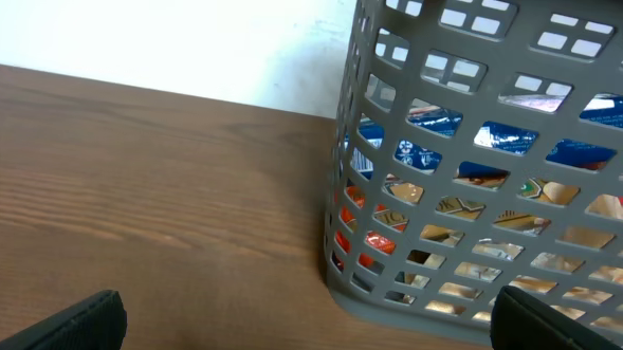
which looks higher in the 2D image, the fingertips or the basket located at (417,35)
the basket located at (417,35)
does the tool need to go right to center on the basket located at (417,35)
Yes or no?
yes
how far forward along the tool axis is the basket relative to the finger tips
96 mm
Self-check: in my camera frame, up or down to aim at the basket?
up
